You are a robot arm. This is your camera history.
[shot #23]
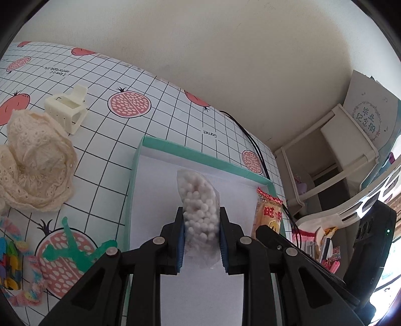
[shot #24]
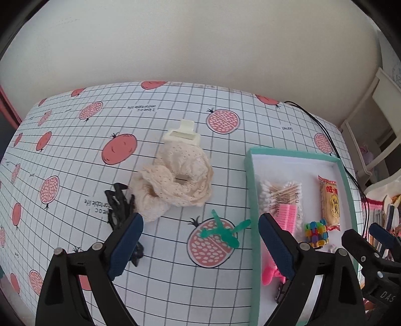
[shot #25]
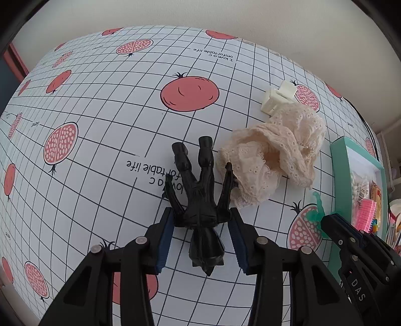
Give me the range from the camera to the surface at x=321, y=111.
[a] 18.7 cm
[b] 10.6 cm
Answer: [a] 18.7 cm
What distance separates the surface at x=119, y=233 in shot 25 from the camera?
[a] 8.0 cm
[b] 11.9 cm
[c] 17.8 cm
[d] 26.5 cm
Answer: [b] 11.9 cm
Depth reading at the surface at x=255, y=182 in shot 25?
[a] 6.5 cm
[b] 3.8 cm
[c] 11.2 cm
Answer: [c] 11.2 cm
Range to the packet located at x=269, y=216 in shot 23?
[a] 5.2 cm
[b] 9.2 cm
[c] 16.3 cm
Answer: [c] 16.3 cm
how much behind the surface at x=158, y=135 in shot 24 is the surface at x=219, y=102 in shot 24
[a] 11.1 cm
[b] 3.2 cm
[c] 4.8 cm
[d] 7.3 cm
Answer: [c] 4.8 cm
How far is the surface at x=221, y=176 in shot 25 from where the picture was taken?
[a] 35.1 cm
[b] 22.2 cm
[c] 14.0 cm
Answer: [c] 14.0 cm
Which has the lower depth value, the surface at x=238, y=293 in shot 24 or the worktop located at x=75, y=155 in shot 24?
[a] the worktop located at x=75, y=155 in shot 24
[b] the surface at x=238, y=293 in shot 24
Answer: [b] the surface at x=238, y=293 in shot 24
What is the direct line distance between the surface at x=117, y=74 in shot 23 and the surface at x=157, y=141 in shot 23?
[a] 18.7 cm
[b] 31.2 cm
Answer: [a] 18.7 cm
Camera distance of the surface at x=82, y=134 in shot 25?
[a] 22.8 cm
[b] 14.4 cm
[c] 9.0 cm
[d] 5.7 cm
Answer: [b] 14.4 cm
